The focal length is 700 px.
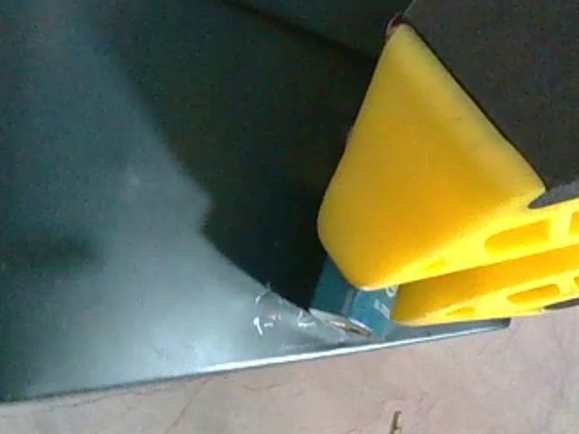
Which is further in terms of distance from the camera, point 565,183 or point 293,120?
point 293,120

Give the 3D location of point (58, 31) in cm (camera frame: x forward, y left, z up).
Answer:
(8.6, 2.7, 2.1)

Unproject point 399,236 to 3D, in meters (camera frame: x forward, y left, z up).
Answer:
(0.106, -0.017, -0.003)

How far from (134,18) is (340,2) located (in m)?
0.04

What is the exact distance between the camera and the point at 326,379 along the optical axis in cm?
27.2

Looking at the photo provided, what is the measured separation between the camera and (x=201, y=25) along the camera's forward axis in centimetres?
10.1

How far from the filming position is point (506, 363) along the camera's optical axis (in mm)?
377

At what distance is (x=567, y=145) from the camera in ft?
0.29

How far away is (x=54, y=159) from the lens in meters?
0.09

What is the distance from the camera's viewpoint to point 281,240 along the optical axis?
0.402 feet

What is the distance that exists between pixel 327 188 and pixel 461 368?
0.24 metres

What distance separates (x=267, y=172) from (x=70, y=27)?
0.04 meters

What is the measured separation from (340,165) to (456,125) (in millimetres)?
26

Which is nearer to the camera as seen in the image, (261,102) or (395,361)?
(261,102)

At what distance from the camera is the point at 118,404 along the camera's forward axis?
206 millimetres

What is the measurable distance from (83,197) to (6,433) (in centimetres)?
11.4

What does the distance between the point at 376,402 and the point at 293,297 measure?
0.558 ft

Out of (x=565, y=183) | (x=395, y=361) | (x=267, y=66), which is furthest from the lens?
(x=395, y=361)

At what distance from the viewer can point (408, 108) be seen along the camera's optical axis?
4.02 inches

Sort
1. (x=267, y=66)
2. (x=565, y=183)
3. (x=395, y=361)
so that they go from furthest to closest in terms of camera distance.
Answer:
(x=395, y=361) > (x=267, y=66) > (x=565, y=183)

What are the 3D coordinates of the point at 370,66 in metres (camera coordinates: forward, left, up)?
(0.130, -0.015, 0.027)

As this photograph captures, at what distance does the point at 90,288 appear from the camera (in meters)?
0.10

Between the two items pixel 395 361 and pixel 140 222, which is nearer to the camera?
pixel 140 222
